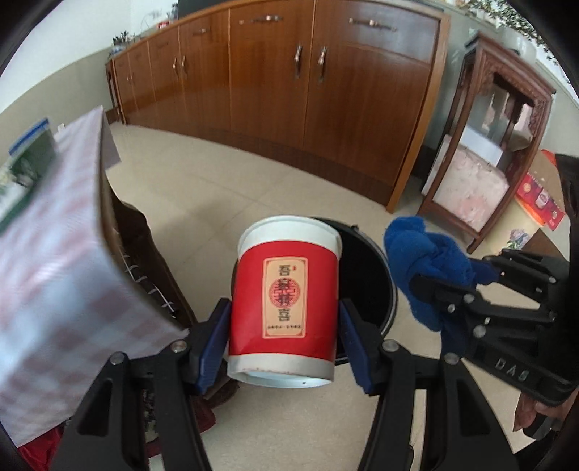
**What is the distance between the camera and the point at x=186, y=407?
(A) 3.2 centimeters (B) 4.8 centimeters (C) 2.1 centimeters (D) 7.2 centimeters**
B

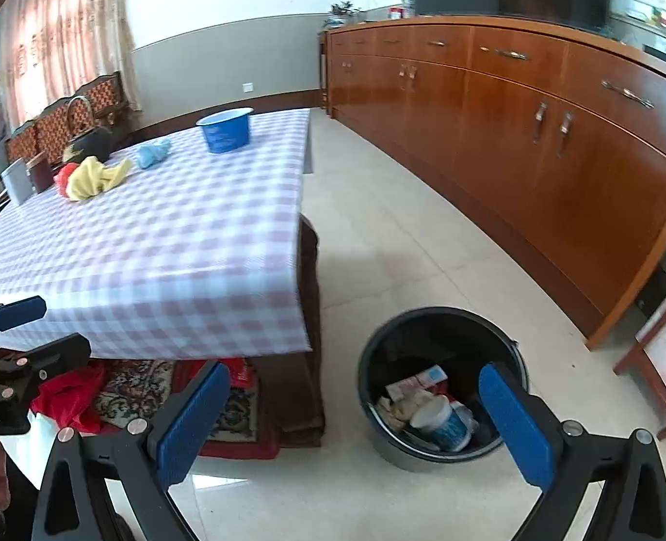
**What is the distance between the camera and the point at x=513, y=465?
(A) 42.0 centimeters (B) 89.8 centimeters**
A

